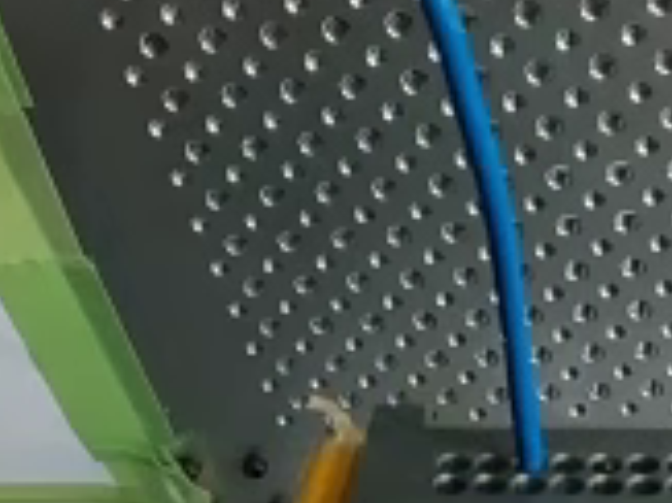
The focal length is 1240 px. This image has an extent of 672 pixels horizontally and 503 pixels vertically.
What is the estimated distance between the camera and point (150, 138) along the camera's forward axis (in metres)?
0.433

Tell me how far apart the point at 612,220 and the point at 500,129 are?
5.0 cm

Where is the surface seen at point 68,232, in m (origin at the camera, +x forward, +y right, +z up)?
(0.471, -0.094, 0.006)

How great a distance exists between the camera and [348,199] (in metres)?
0.430

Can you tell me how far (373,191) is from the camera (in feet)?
1.397

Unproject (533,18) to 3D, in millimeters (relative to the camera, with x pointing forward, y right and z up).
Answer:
(373, 59, 70)

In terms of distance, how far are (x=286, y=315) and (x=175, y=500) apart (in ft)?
0.428

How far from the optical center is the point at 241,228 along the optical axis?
1.475 feet

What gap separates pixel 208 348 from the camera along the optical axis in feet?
1.618

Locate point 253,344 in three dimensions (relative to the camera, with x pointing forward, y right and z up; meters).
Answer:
(0.490, -0.031, -0.036)

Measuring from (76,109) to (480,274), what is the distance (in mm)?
145

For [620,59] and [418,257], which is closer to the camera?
[620,59]

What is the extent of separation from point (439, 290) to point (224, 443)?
0.133 meters

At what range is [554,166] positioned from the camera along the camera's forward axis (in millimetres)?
401

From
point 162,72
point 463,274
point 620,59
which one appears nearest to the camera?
point 620,59

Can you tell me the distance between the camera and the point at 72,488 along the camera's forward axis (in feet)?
1.910

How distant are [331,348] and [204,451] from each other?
90mm

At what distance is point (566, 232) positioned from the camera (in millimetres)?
419

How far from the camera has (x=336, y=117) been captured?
1.355 ft

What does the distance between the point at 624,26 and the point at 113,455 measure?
30.3 cm

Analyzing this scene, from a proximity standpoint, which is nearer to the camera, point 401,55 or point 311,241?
point 401,55

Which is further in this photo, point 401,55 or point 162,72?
point 162,72

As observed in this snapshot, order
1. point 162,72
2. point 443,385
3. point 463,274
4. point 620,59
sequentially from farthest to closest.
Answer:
point 443,385 > point 463,274 > point 162,72 > point 620,59
